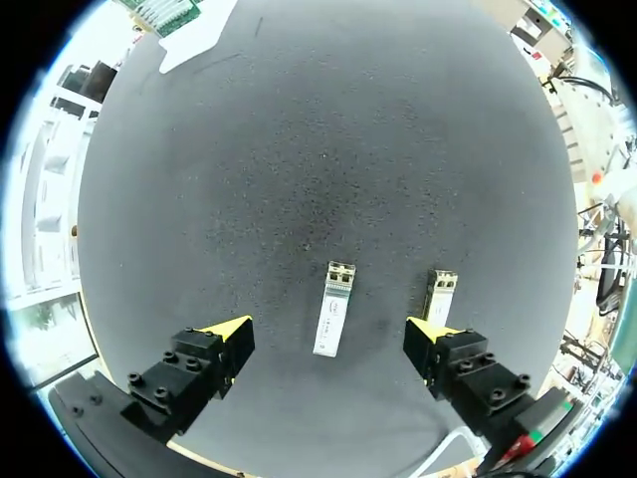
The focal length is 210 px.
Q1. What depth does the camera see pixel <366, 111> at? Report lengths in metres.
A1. About 0.111 m from the camera.

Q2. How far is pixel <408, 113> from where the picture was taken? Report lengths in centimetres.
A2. Roughly 10.9 cm from the viewpoint.

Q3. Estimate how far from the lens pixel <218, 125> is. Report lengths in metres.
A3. The depth is 0.117 m.

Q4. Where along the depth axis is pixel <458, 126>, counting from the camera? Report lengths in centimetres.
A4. Roughly 10.6 cm from the viewpoint.

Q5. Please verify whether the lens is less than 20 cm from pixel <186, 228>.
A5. yes

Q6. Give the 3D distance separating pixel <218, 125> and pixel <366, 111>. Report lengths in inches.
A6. About 4.0 in apart.

